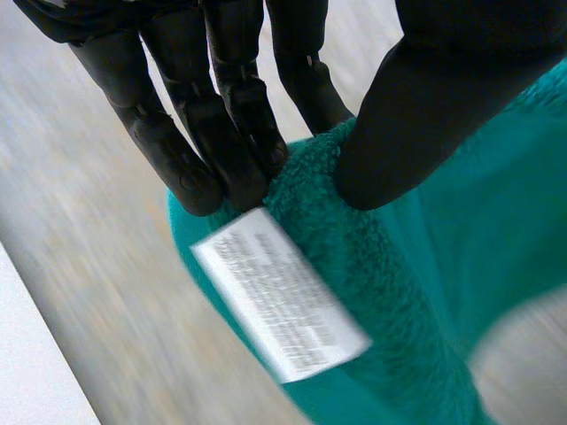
**Guess how far point (x=140, y=288) is from the lens.**
20.3 in

**please estimate depth for point (x=82, y=189)**
21.4 in

**Distance of point (x=102, y=262) from the lens?**
20.7 in

**So is point (x=76, y=325) further from the camera than 50 in, would you say?**
nope

**How far off is point (x=68, y=121) from whoever took this picture?**
22.1 in

**Please compute the straight-line distance between point (x=140, y=288) and point (x=180, y=372).**
5.3 in

**Please tell me the depth of point (x=180, y=372) as seen from the camera.**
19.4 in

**Please report the distance between the lens and point (x=340, y=31).**
20.5 in

